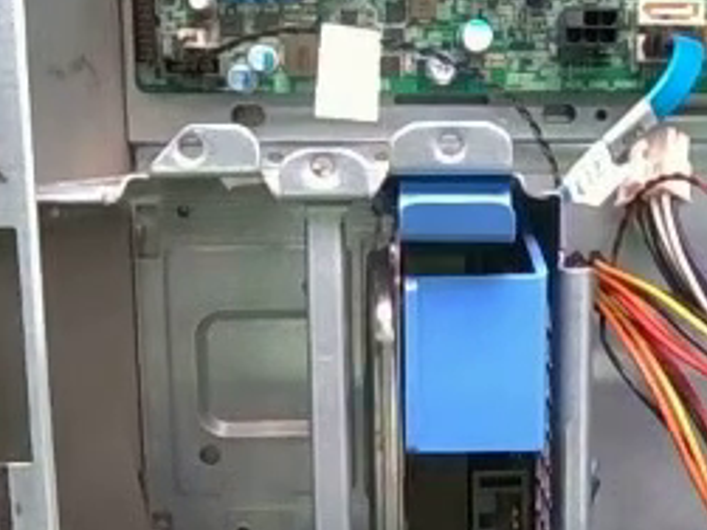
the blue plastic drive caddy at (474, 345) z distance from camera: 16.4 cm.
